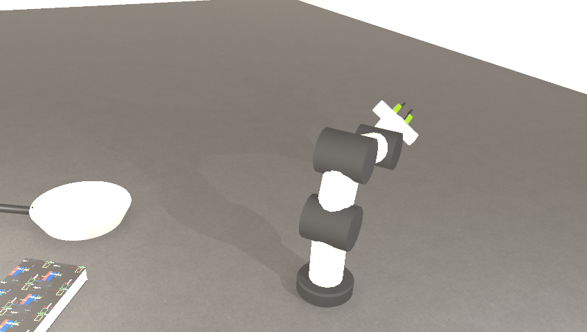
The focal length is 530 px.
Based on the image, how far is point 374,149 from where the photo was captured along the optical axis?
3.486 ft

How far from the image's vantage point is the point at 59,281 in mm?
1096

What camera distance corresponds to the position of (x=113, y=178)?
1.564 meters

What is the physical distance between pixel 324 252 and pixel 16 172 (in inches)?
39.67

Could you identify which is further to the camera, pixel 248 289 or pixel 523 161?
pixel 523 161

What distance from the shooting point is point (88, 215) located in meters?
1.374

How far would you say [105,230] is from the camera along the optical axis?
4.266ft

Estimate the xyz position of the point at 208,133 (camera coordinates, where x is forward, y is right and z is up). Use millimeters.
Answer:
(1888, -300, 114)

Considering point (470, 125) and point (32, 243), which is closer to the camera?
point (32, 243)

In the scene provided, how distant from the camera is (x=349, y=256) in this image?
1.287 metres

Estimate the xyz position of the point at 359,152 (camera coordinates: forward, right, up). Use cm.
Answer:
(101.6, 12.6, 2.6)

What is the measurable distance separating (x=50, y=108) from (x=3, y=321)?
47.27 inches

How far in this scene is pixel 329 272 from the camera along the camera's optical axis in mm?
1108

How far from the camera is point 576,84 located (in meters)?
2.590

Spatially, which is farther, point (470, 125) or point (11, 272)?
point (470, 125)

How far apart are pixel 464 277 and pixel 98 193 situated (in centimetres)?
96.6

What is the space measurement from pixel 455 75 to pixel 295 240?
1724 millimetres

